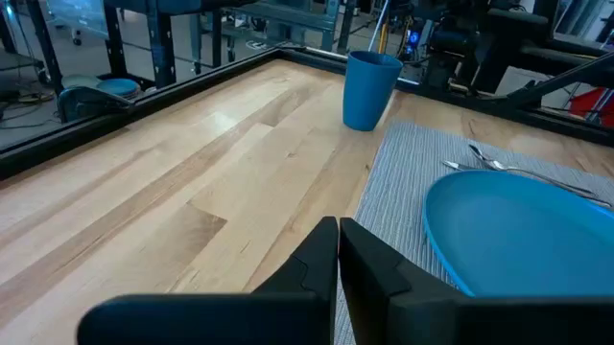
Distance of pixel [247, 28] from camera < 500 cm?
Yes.

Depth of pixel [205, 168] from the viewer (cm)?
Looks like 35.8 cm.

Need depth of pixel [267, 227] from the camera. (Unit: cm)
It's roughly 29.4 cm from the lens.

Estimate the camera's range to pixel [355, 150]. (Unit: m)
Approximately 0.460 m.

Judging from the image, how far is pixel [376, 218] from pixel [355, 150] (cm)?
I get 15.1 cm.

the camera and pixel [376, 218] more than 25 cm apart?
Yes.

